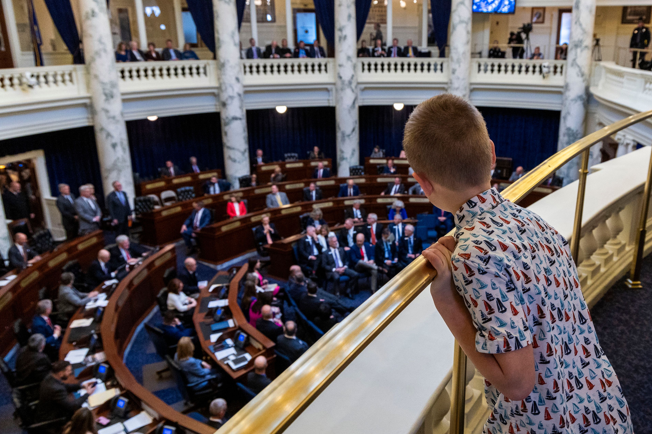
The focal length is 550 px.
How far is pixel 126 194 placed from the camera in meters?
12.1

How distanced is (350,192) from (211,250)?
3.54m

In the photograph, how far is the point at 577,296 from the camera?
123 cm

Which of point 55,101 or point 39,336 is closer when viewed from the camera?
point 39,336

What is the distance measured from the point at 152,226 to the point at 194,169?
3.66 m

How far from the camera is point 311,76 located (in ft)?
50.9

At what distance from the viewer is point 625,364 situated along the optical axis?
7.71 ft

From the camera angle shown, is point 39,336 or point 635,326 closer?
point 635,326

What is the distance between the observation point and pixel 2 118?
10.5m

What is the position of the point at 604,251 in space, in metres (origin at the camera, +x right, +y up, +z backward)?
(1.53, -0.19, -3.01)

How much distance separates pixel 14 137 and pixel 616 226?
12034 millimetres

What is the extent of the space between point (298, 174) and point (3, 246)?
749 centimetres

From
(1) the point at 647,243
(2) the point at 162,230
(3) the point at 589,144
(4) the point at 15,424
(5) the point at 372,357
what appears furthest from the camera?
(2) the point at 162,230

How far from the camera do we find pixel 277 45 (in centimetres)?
1677

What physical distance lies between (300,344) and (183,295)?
7.98ft

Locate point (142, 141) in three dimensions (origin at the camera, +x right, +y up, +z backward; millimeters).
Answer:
(-5441, 2233, -16338)

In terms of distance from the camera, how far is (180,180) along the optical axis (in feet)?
46.1

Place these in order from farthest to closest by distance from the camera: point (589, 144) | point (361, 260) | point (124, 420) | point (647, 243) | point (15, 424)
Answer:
1. point (361, 260)
2. point (15, 424)
3. point (124, 420)
4. point (647, 243)
5. point (589, 144)

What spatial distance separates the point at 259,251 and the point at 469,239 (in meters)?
9.90

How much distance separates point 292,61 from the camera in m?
15.4

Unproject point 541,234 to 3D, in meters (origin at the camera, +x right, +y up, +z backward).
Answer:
(0.45, -0.04, -1.16)

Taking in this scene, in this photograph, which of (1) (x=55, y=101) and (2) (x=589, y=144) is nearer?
(2) (x=589, y=144)

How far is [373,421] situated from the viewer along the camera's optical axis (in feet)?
4.46
